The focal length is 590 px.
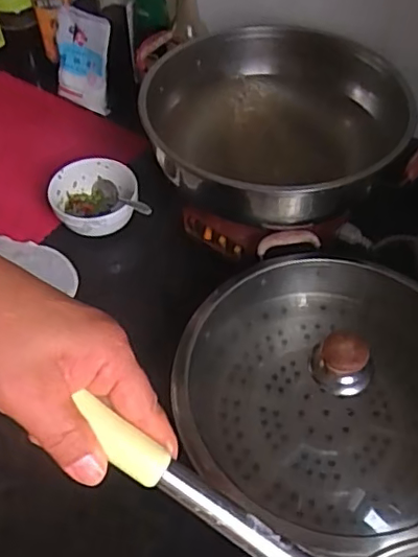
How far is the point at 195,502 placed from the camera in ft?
1.100

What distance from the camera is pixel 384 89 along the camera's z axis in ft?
2.419

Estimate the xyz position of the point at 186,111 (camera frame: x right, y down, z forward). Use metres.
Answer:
(-0.029, -0.220, 0.771)

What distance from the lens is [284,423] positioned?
66.9cm

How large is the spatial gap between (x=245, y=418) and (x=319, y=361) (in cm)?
13.0

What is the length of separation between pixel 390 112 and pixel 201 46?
0.264 metres

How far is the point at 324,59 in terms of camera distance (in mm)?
766

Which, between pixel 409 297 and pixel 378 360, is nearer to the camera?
pixel 409 297

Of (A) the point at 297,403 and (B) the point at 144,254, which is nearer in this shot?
(A) the point at 297,403

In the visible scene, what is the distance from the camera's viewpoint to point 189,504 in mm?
334

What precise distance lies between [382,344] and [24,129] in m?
0.645

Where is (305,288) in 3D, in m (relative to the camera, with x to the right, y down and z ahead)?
(0.126, 0.013, 0.756)

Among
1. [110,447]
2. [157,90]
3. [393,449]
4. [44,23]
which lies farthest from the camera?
[44,23]

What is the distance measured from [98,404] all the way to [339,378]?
0.996 ft

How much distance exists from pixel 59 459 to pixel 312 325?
1.576 ft

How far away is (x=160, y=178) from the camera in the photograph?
938 mm

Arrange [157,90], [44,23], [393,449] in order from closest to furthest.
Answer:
[393,449] → [157,90] → [44,23]

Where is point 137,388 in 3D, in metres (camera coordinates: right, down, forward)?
(-0.040, 0.062, 0.336)

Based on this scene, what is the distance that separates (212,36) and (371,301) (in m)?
0.404

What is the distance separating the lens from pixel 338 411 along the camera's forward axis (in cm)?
68.4

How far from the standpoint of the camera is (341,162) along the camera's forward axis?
0.779m

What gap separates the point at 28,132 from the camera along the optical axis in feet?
3.117
